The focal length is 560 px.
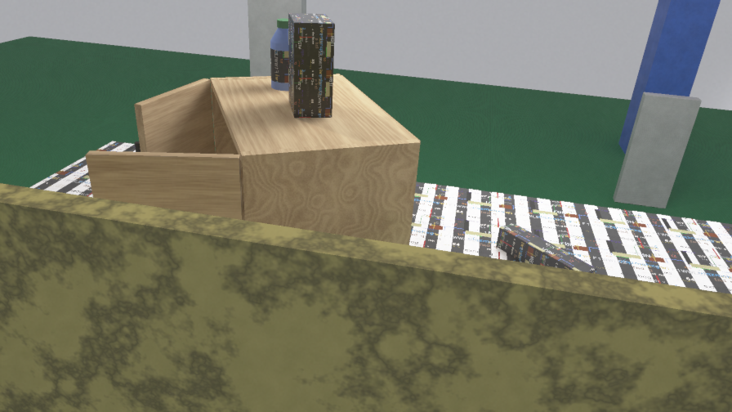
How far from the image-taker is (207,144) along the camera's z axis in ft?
3.710

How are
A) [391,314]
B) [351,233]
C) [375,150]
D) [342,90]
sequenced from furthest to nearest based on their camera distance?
[342,90] > [351,233] > [375,150] > [391,314]

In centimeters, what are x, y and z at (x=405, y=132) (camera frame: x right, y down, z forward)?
(6.3, -11.7, 88.3)

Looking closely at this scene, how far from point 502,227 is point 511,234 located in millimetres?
27

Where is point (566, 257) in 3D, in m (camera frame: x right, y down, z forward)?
(0.375, 0.096, 1.043)

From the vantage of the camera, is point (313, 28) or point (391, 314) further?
point (313, 28)

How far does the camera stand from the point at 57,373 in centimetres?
35.4

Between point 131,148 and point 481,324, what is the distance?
1433 millimetres

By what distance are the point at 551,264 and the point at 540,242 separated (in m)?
0.057

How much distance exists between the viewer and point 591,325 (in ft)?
0.858

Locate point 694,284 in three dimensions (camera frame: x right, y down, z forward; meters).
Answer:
(0.632, 0.150, 1.071)

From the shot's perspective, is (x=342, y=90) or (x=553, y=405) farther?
(x=342, y=90)

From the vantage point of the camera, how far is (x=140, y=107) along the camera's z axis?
36.60 inches

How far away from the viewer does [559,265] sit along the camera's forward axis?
40.60 inches

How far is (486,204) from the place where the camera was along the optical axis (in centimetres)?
132.7

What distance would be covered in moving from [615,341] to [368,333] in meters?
0.120

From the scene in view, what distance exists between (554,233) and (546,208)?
0.408ft

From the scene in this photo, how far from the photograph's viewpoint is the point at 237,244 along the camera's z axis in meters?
0.282

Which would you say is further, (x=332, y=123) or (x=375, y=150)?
(x=332, y=123)

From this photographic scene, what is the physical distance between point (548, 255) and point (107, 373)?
33.98 inches

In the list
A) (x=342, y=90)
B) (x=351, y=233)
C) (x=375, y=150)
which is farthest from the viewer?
(x=342, y=90)

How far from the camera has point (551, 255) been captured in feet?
3.430

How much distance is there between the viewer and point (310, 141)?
2.691 feet
